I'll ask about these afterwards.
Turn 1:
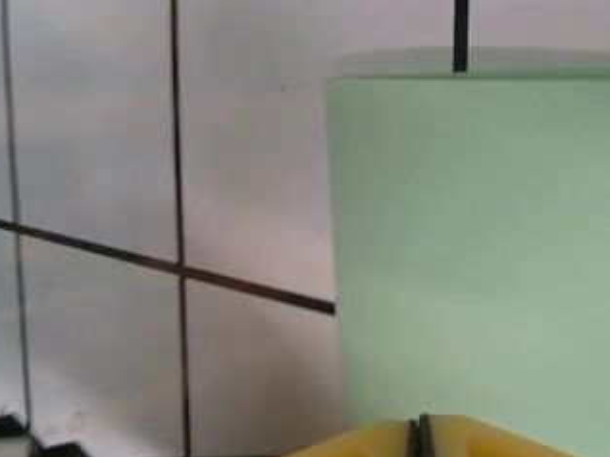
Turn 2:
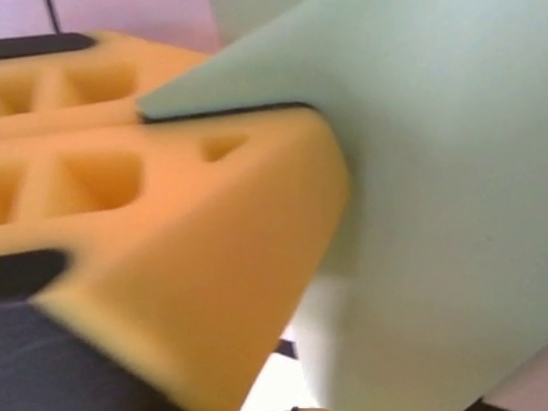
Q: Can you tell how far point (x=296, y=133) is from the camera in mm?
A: About 66 millimetres.
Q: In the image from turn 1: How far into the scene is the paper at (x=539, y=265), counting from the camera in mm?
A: About 159 millimetres.
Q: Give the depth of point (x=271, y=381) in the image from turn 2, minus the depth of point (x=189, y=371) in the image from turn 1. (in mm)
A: -137 millimetres.
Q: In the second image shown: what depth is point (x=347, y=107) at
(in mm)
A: About 72 millimetres.
